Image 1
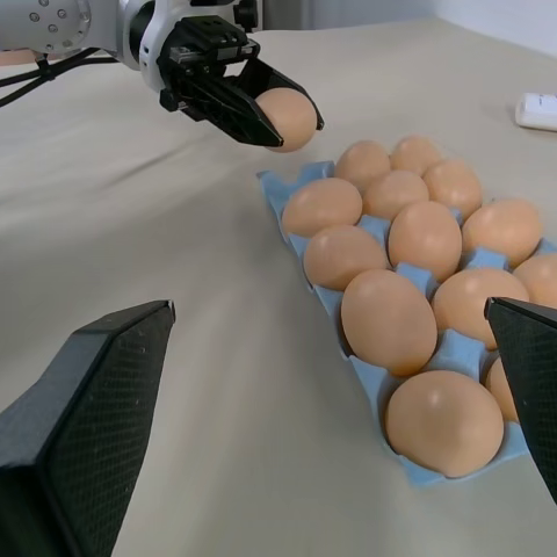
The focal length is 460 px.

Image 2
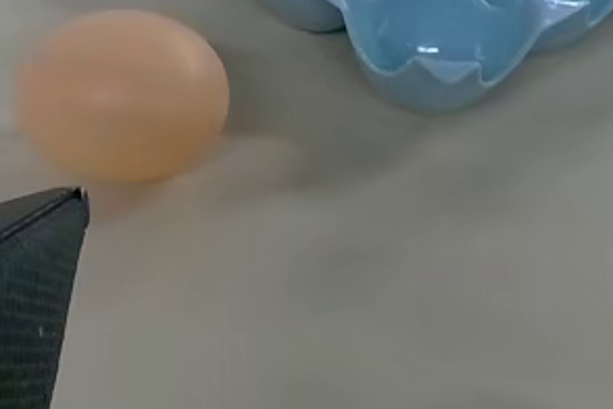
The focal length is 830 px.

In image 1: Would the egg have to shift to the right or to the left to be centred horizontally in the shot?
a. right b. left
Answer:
b
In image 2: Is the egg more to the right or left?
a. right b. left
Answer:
b
